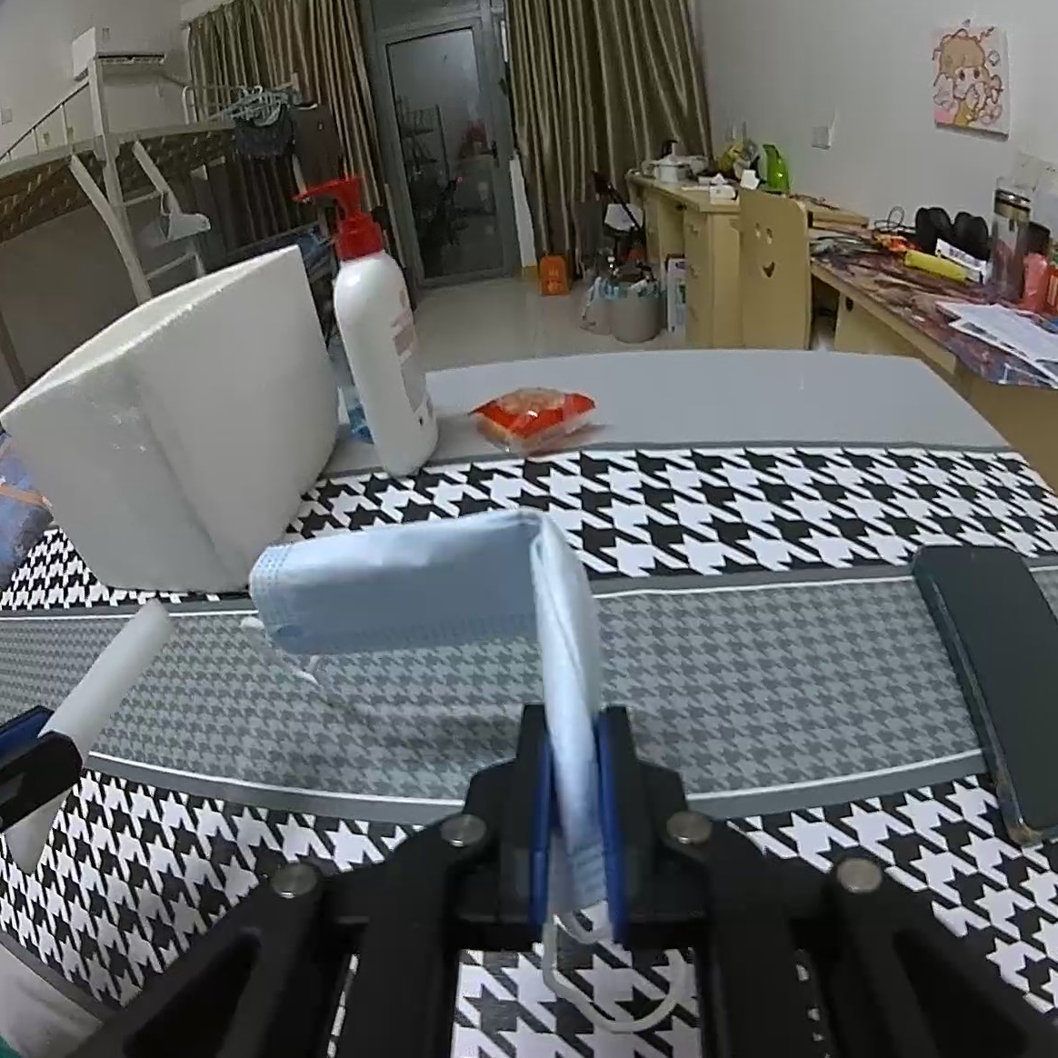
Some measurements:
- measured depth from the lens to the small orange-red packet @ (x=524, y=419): 0.35 meters.
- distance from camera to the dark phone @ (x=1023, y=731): 0.17 meters.
